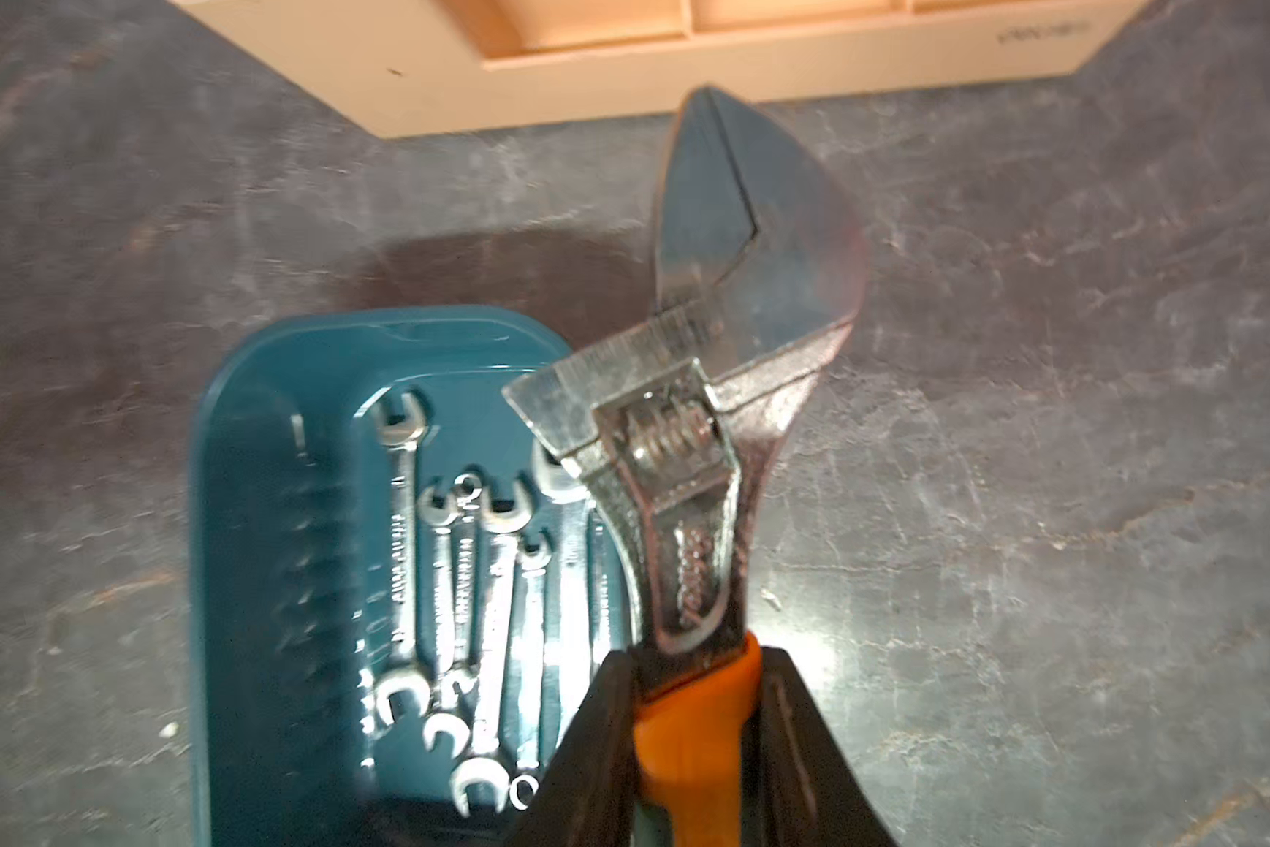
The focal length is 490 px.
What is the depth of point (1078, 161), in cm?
21.7
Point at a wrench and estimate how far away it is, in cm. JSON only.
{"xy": [402, 680], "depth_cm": 24.1}
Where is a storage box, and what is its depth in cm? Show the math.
Pixel: (426, 50)
Endpoints: (252, 53), (1092, 53)
Size in pixels = 1092 - 252 = 840 px
Physical size ≈ 33.0 cm
Distance = focal length × physical size / size in pixels = 490 × 33.0 / 840 = 19.2 cm
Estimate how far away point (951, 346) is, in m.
0.222
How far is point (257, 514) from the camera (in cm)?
20.8
